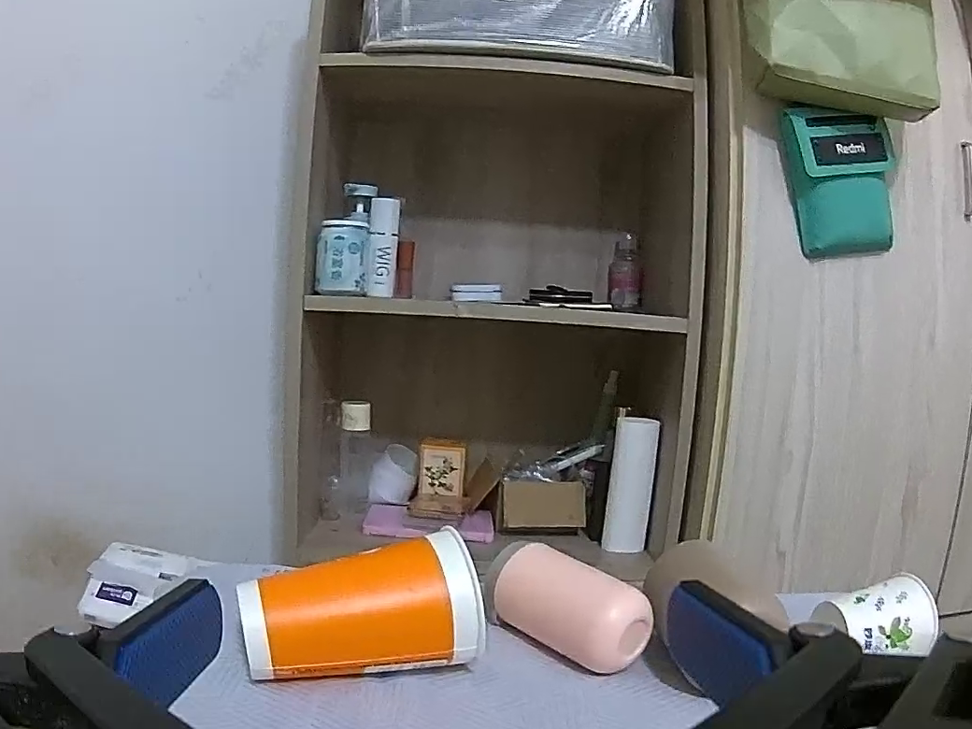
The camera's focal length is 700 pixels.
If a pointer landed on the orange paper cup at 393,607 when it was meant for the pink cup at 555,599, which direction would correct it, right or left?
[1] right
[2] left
1
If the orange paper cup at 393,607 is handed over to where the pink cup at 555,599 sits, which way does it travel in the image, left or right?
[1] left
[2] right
2
